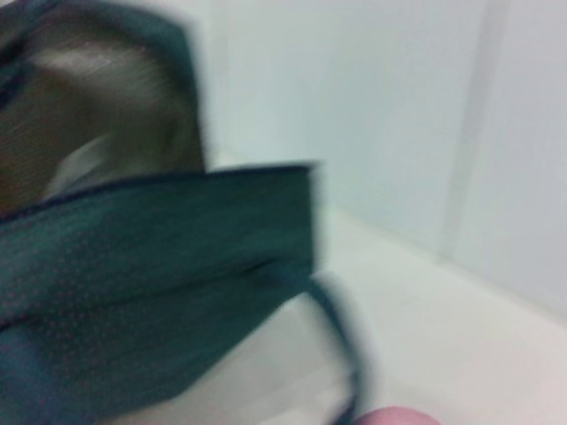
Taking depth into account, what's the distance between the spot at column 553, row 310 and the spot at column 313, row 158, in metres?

0.277 metres

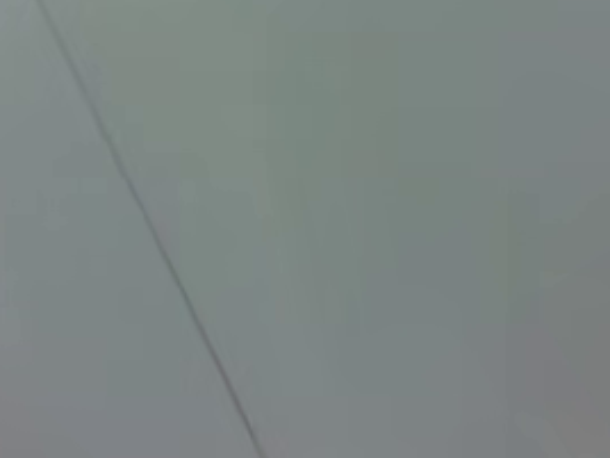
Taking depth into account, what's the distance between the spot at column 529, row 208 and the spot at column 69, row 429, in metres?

0.437 metres

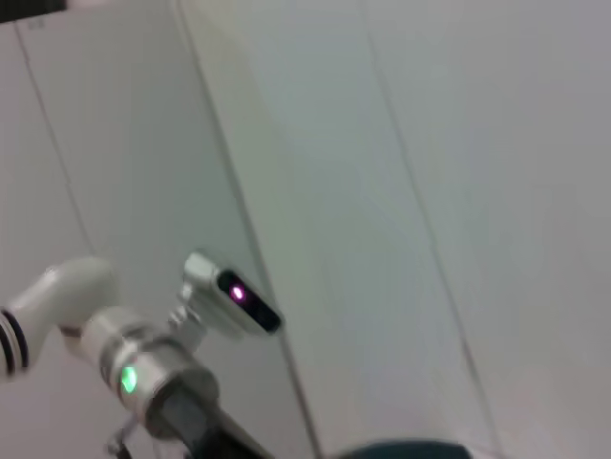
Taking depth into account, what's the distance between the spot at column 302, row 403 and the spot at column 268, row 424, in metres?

0.095 metres

